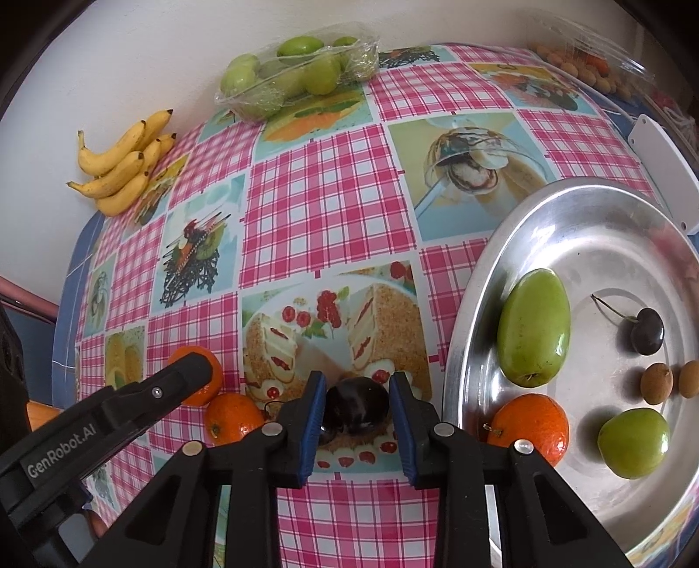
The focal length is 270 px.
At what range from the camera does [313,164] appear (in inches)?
7.59

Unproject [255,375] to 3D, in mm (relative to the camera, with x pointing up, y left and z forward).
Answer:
(-43, 63, 159)

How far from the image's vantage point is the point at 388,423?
0.131m

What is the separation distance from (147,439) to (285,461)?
0.217 metres

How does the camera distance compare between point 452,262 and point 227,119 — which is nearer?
point 452,262

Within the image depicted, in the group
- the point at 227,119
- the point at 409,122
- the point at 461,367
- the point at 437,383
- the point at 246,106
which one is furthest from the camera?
the point at 227,119

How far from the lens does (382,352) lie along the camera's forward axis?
0.142 meters

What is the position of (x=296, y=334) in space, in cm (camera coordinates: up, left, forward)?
(-1.6, 3.5, 15.9)

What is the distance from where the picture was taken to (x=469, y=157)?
0.520 ft

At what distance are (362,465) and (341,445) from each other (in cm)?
1.7

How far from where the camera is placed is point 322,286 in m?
0.162

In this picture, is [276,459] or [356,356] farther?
[356,356]

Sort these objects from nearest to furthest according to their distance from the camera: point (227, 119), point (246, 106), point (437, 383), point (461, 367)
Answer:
point (461, 367) → point (437, 383) → point (246, 106) → point (227, 119)

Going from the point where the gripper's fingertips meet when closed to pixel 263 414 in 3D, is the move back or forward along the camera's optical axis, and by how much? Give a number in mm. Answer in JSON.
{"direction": "forward", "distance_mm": 21}

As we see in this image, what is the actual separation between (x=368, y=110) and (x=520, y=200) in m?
0.155

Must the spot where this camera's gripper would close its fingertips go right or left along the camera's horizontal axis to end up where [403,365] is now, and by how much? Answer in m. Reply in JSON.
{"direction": "right", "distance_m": 0.024}

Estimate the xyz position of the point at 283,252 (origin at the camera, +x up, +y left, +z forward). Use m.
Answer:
(0.038, 0.049, 0.178)

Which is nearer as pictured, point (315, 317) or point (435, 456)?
point (435, 456)

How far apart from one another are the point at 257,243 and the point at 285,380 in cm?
10.2

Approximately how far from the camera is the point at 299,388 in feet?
0.492

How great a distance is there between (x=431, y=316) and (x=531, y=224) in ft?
0.240

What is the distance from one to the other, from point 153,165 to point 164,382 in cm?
41.2

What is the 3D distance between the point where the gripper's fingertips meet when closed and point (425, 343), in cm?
4.1

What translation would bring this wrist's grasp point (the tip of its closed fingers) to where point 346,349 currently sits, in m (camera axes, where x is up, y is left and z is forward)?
(0.013, 0.005, 0.019)

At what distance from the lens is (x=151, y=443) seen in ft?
0.558

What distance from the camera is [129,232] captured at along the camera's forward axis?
10.66 inches

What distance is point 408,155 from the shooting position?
0.563 ft
